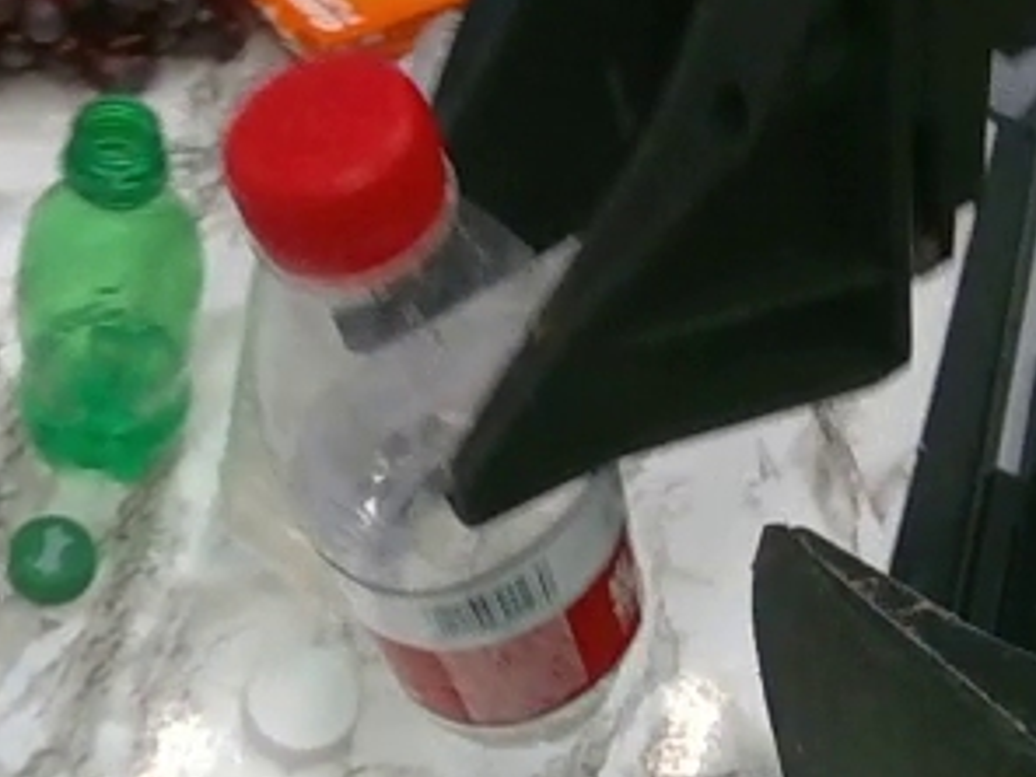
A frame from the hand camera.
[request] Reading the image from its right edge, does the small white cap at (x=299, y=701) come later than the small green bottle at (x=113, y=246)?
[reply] no
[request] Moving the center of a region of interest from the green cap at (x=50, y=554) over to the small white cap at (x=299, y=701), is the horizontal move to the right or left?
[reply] right
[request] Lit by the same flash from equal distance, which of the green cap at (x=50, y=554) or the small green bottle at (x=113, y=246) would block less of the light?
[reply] the green cap
